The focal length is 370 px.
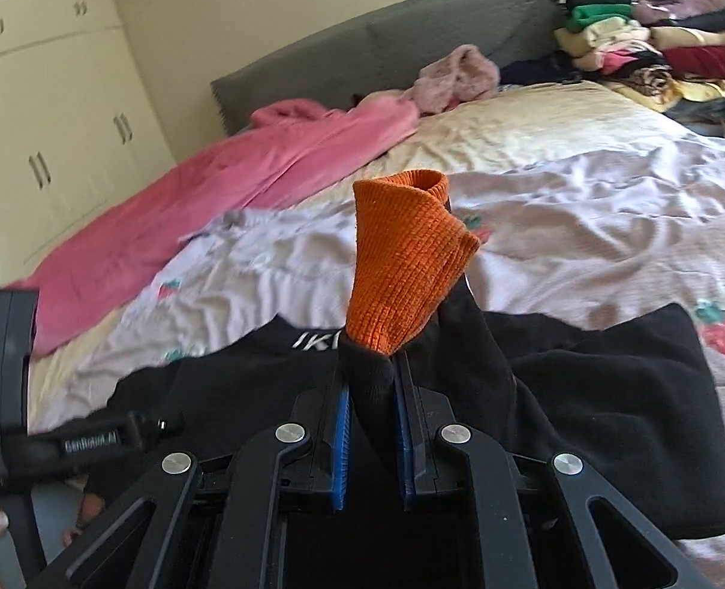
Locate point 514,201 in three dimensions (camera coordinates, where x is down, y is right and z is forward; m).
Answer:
(-0.110, 0.181, 0.403)

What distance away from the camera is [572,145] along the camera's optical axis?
1.919 ft

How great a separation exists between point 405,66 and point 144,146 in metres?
1.999

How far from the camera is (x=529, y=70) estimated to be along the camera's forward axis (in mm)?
1345

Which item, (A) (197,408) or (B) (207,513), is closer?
(B) (207,513)

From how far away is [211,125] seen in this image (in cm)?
231.0

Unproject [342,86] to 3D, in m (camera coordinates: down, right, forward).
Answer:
(-1.140, -0.115, 1.793)

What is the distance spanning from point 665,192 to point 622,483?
0.376 m

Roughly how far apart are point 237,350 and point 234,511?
1.061ft

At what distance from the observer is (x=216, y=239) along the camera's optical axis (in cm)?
77.7

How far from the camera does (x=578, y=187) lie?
40.5 cm

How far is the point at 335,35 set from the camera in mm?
1671

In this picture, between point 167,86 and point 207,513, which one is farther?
point 167,86

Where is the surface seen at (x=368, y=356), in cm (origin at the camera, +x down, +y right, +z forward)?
(1.6, 0.2, 9.7)

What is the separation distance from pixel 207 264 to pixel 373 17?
5.744 ft

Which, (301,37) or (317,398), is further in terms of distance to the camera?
(301,37)

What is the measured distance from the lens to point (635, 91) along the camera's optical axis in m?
0.947

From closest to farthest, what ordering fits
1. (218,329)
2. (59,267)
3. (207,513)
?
(207,513) < (218,329) < (59,267)

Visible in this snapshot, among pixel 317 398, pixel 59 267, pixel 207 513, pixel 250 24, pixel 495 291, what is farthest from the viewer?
pixel 250 24

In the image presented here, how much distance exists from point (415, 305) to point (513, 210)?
0.349m

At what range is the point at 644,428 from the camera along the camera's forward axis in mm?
134

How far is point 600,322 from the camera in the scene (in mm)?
234

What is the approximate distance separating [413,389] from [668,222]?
349mm
